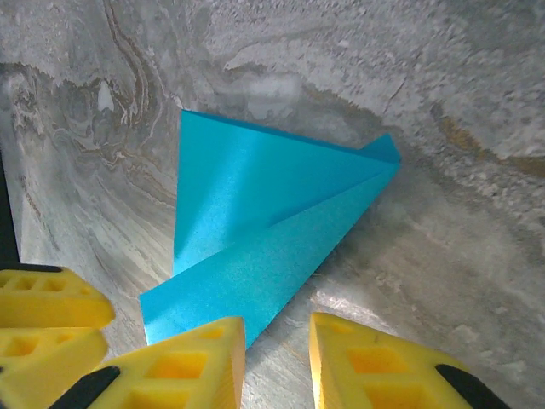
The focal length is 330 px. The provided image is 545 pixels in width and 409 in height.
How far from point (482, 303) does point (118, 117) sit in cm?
19.4

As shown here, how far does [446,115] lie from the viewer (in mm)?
82

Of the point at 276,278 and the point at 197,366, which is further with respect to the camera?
the point at 276,278

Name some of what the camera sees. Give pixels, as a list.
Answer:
- plane [256,221]

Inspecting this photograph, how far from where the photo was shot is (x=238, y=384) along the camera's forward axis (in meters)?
0.080

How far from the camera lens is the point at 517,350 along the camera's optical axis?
0.078 m

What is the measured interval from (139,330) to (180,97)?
14.7cm

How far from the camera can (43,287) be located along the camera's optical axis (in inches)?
6.43

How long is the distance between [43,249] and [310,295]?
0.318 metres

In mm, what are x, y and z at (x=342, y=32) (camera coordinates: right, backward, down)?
(20, -97, -50)

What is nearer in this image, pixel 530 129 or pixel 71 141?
pixel 530 129

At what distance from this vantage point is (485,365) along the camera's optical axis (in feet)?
0.272

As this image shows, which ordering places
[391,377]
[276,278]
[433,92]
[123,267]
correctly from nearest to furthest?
[391,377] → [433,92] → [276,278] → [123,267]

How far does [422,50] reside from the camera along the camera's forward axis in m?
0.084

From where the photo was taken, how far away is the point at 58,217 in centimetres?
28.5

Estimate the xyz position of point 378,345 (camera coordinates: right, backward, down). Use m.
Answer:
(0.023, -0.072, 0.030)

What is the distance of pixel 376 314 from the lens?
0.101 m

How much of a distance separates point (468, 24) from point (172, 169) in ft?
0.427
